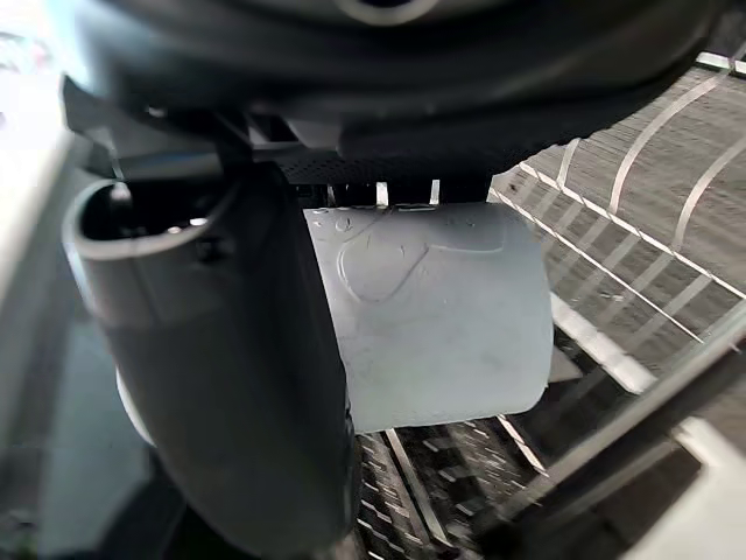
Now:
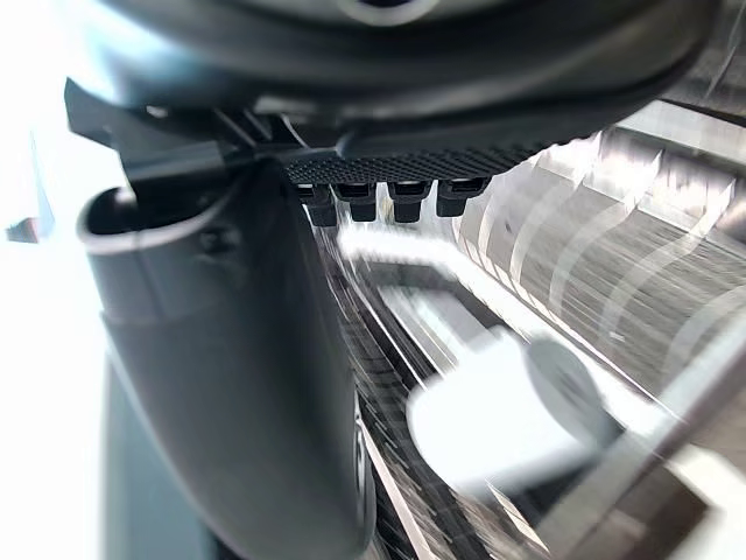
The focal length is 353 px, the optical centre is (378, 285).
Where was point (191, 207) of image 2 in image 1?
on the gripper
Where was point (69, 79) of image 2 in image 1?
on the gripper
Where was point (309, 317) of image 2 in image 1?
on the gripper
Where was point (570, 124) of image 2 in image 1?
on the gripper
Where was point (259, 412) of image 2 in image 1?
on the gripper
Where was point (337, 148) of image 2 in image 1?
on the gripper
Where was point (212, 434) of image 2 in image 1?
on the gripper
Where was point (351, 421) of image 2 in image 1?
on the gripper
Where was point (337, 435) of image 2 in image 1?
on the gripper
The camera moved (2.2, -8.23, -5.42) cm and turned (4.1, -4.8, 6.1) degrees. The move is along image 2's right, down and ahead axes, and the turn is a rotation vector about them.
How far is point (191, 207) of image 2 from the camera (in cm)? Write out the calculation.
In image 1: it moves with the camera, so can't triangulate
Estimated depth ≈ 5.2 cm
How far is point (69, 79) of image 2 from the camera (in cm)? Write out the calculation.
In image 1: it moves with the camera, so can't triangulate
Estimated depth ≈ 4.5 cm
